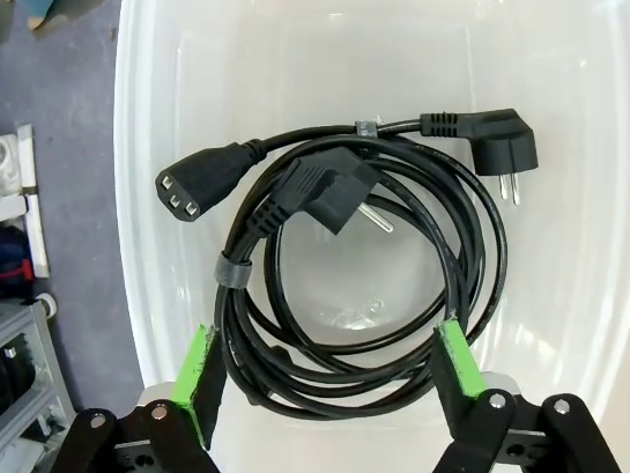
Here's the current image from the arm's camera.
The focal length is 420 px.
Prompt: Does the surface at (50,190) fall at a range of less than 2 meters from the camera? Answer yes or no.
Response: yes

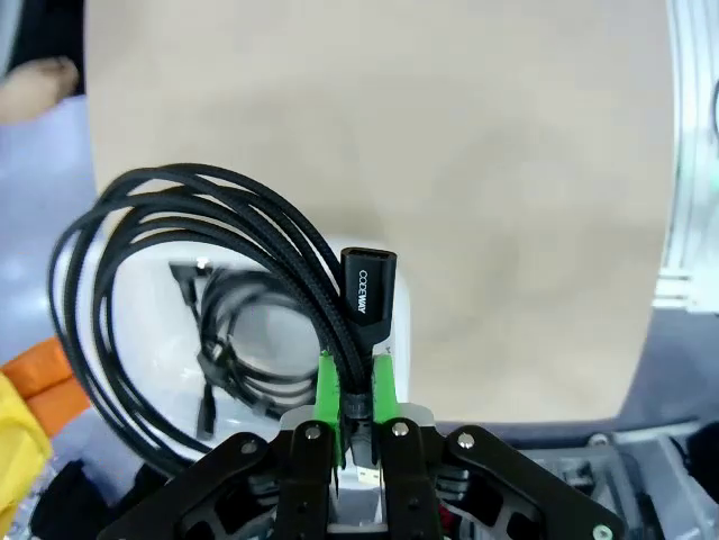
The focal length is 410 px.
Prompt: Does the surface at (522,395) fall at a range of less than 0.9 meters from the camera? Answer yes or no.
Response: yes

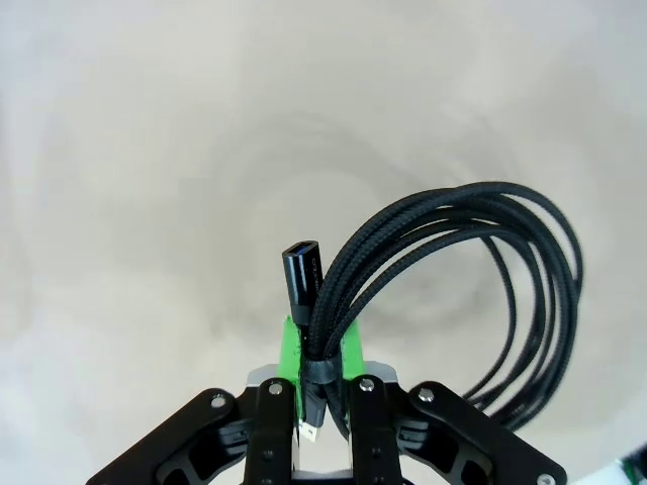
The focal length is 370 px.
Prompt: Does the surface at (265,197) fall at a range of less than 0.4 meters from the camera? Answer yes or no.
Response: yes

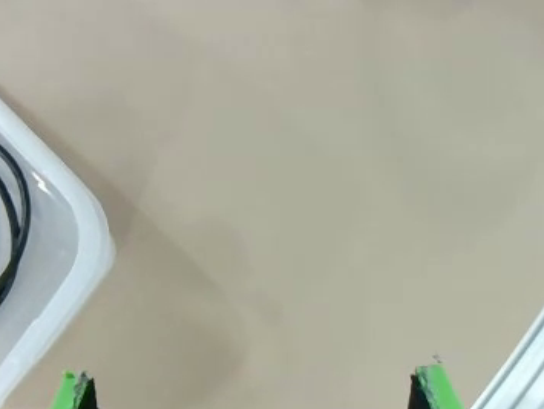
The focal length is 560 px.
Prompt: Does the surface at (160,167) fall at a range of less than 0.9 meters from the camera? Answer yes or no.
Response: yes

